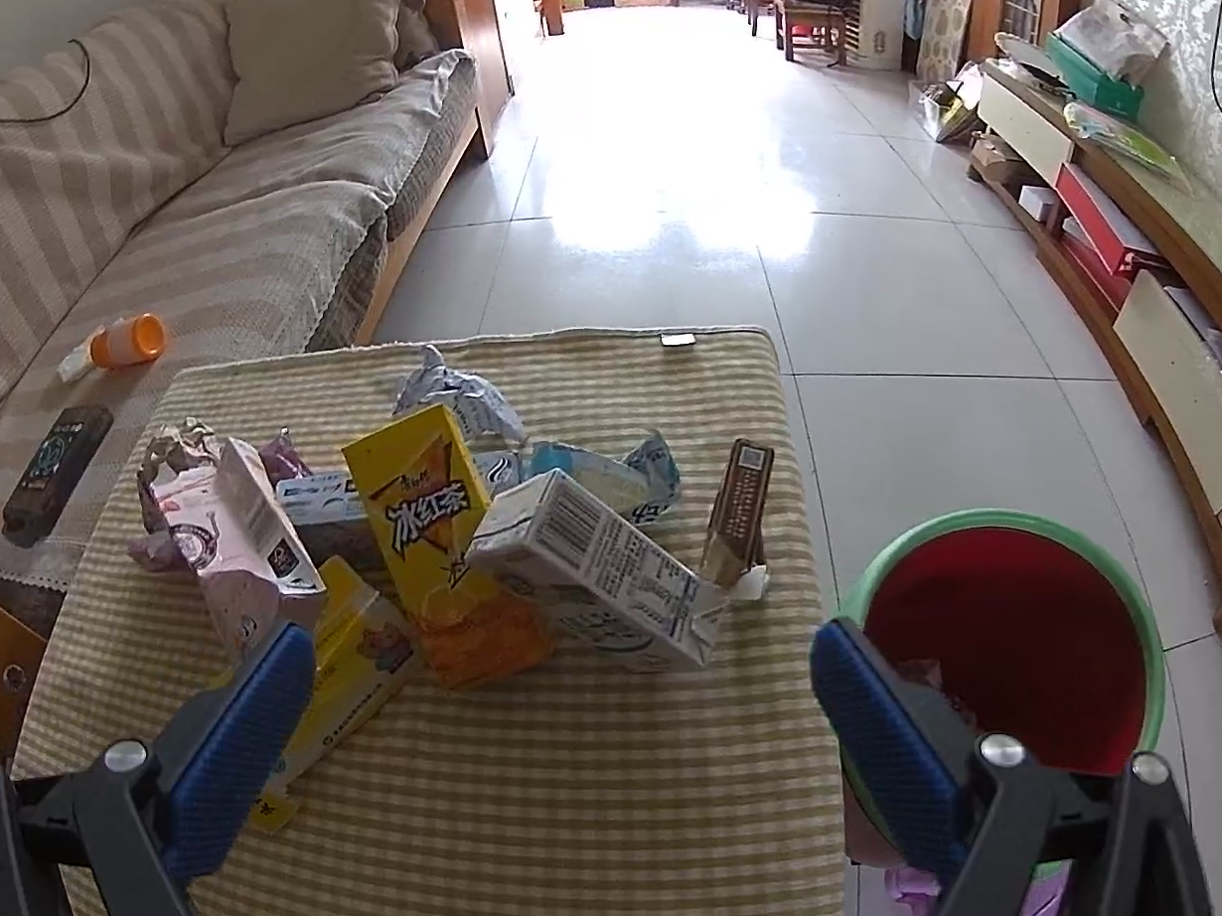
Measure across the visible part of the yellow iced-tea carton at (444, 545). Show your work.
Real size ≈ 13.0 cm
Edges: (390, 424), (502, 676)
Apparent size = √((502 - 390)² + (676 - 424)²) = 276 px
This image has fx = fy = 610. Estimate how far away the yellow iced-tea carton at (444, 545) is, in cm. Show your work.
Distance = focal length × real size / apparent size = 610 × 13.0 / 276 = 28.7 cm
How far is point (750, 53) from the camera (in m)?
2.408
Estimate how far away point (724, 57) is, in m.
2.366
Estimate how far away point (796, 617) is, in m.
0.298
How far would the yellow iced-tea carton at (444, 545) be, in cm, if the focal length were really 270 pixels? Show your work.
Distance = focal length × real size / apparent size = 270 × 13.0 / 276 = 12.7 cm
